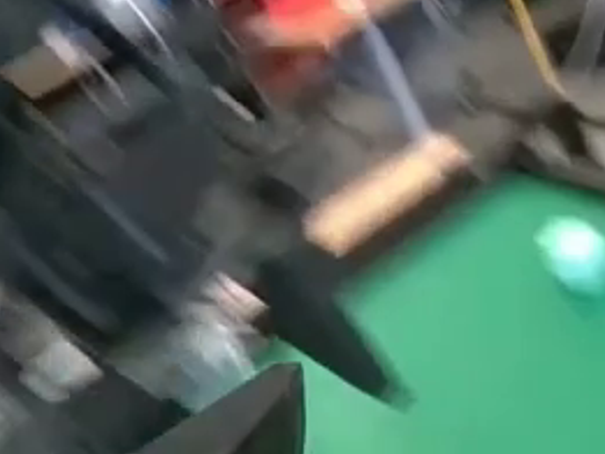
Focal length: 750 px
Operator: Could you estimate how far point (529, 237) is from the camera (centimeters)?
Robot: 59.1 cm
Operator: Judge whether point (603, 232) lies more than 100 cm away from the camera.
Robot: nope
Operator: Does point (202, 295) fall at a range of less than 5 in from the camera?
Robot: nope
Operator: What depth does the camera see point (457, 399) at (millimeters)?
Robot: 471 mm
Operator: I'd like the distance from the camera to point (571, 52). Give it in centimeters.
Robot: 306.0 cm
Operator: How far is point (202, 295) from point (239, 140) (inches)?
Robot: 2.3 in
